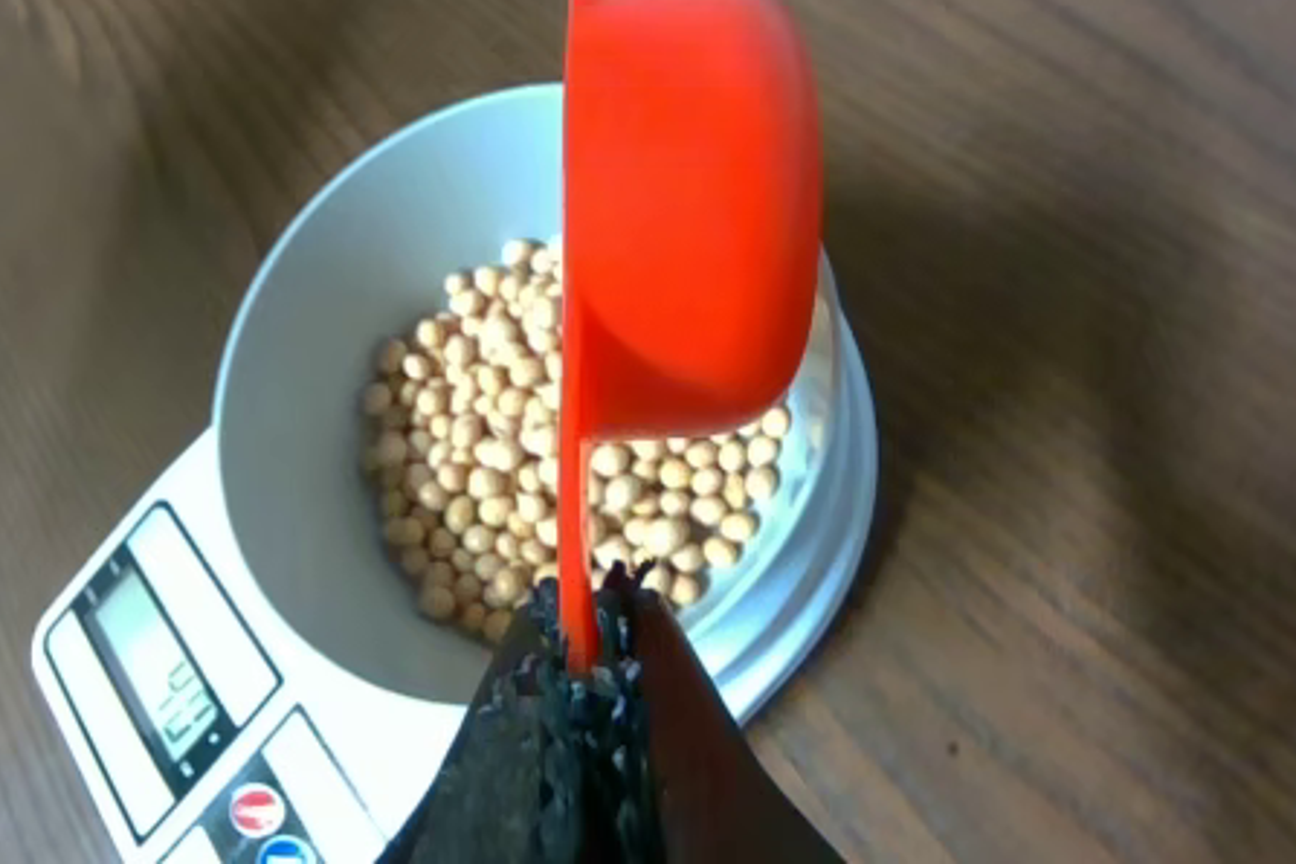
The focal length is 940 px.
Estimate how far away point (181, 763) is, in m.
0.231
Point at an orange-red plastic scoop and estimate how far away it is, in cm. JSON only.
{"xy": [694, 184], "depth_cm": 9.5}
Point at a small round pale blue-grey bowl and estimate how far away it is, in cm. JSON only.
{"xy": [447, 192], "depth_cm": 20.9}
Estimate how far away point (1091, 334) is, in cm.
22.2
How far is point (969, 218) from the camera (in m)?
0.243
